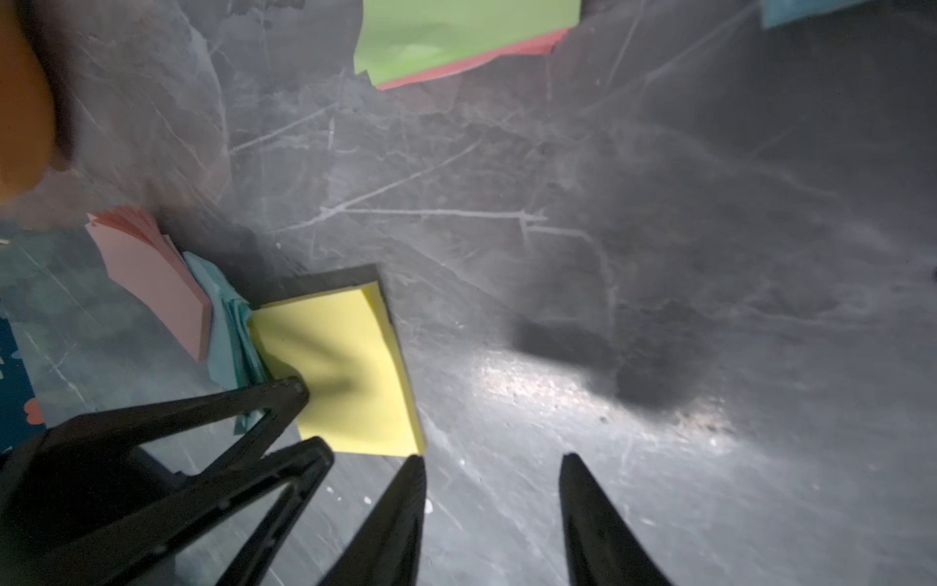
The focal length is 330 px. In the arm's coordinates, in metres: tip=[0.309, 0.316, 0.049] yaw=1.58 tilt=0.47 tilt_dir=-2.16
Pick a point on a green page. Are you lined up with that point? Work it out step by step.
Green page: pixel (417, 35)
Where the gripper would land: (521, 408)
Error right in the picture ≈ -0.033 m
Error up in the picture ≈ 0.120 m
Picture right, in the arm's axes = (cos(yaw), sin(yaw)) = (cos(1.58), sin(1.58)) = (-0.009, 1.000)
Picture up, in the arm's axes = (-sin(yaw), cos(yaw)) = (-1.000, -0.009)
Move = error right * picture right + error up * picture up = -0.033 * (-0.009, 1.000) + 0.120 * (-1.000, -0.009) = (-0.120, -0.034) m
Target = tip + move = (0.309, 0.316) + (-0.120, -0.034) = (0.189, 0.282) m
Distance to move = sqrt((-0.120)^2 + (-0.034)^2) = 0.125 m
Lined up (within 0.02 m)? 0.125 >= 0.02, so no
